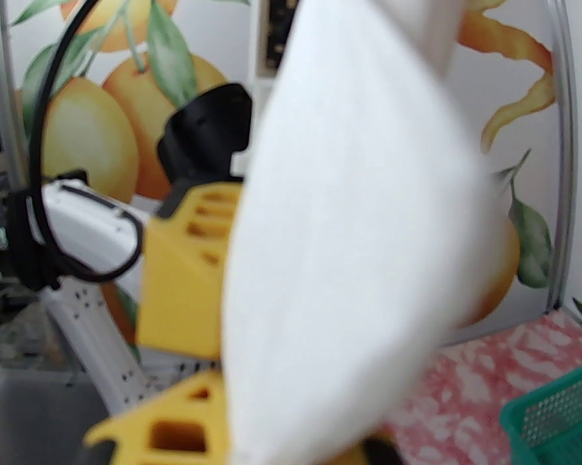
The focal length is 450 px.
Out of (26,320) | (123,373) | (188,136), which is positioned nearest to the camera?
(188,136)

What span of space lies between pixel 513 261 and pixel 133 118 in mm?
764

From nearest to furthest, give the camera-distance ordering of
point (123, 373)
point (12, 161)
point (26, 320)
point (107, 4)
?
point (123, 373)
point (107, 4)
point (12, 161)
point (26, 320)

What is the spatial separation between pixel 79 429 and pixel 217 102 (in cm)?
65.2

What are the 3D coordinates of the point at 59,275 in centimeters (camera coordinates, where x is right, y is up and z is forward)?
(-23.9, -5.1, 41.3)

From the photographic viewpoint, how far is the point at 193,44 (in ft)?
2.048

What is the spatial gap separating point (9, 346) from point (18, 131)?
51.3 cm

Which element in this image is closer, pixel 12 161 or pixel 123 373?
pixel 123 373

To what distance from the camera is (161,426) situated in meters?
0.070

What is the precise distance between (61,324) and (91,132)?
0.360 m

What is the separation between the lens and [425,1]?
55 mm

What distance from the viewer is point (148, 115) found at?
655mm

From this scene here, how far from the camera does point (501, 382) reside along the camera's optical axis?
63.3 cm

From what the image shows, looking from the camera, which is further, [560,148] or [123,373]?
[560,148]

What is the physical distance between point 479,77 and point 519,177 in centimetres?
20.8

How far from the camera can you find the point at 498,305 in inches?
32.87

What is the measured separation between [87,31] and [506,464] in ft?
2.979

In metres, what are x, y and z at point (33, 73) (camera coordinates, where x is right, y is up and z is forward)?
(-0.434, 0.262, 0.611)

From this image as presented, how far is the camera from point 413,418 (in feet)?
1.995

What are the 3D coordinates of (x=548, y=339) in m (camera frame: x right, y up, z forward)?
(0.491, -0.218, 0.697)

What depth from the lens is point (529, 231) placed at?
787mm

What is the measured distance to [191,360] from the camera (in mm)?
793

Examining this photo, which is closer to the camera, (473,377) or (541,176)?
(473,377)
